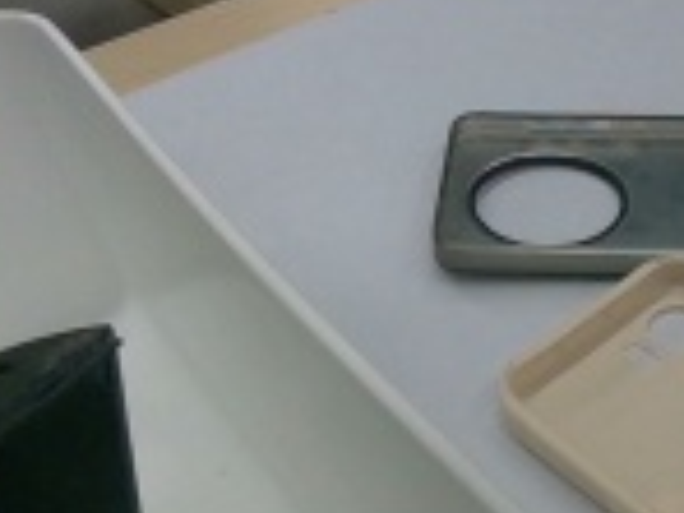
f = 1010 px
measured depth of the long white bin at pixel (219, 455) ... 27.2 centimetres
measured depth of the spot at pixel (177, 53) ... 51.5 centimetres
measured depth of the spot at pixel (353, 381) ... 15.7 centimetres
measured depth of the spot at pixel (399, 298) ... 31.3 centimetres
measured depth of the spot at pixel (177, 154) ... 39.9 centimetres
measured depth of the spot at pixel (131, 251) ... 28.4 centimetres
